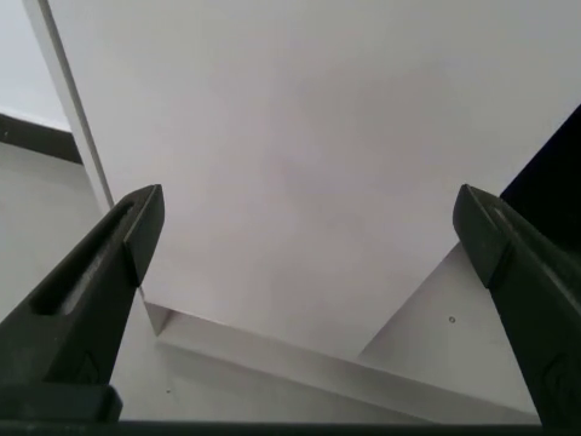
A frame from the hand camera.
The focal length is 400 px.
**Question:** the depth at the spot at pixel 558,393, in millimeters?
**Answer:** 79 mm.

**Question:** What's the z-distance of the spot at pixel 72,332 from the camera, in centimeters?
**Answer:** 7.1 cm.

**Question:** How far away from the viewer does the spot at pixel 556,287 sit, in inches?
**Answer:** 3.3 in.

